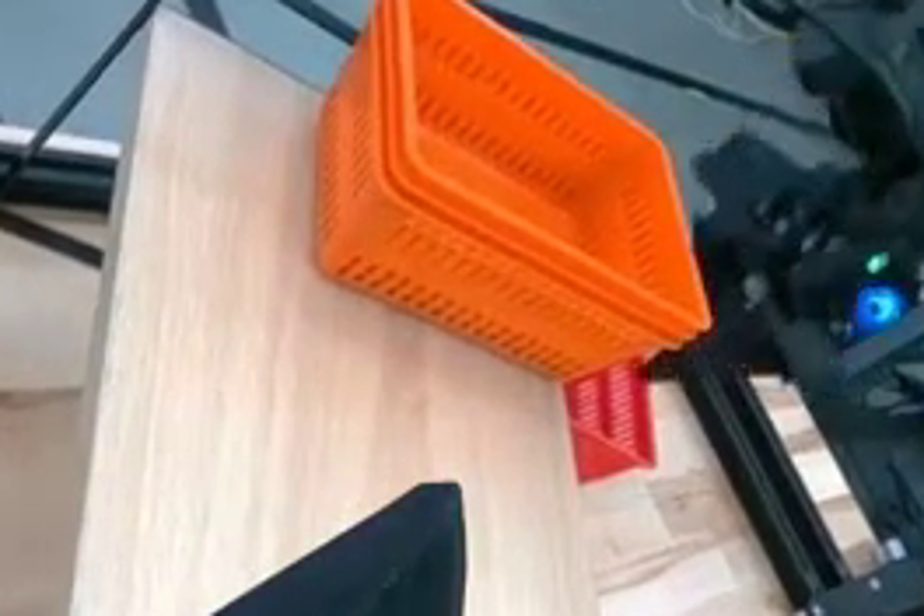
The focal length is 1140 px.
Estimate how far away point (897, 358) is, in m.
2.492
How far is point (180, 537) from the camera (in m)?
0.313
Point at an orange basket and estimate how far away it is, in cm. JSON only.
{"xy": [502, 211], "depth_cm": 39.1}
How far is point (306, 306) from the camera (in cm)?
39.8
